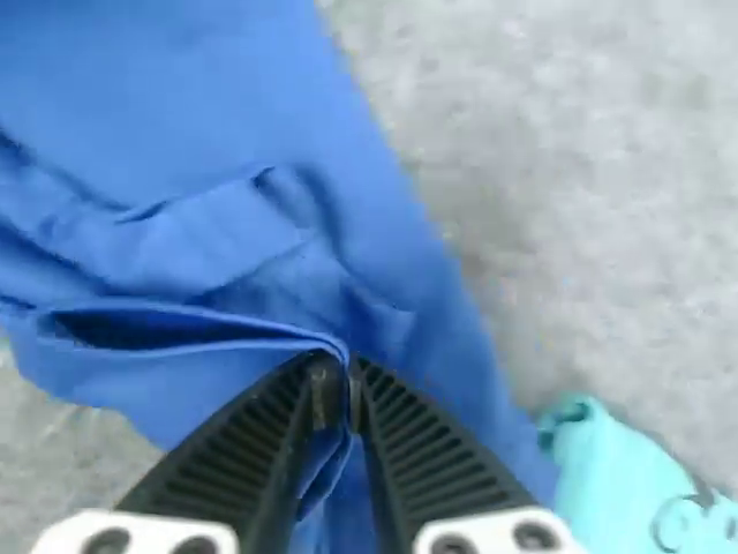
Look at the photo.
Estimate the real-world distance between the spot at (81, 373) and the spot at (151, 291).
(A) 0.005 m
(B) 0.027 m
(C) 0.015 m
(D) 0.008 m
(B)
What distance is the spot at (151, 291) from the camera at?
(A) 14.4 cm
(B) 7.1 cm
(A)
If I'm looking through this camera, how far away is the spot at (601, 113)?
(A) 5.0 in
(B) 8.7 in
(B)
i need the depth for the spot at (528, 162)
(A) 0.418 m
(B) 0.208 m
(B)
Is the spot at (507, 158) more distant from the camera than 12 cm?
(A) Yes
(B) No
(A)
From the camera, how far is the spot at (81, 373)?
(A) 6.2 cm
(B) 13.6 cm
(B)
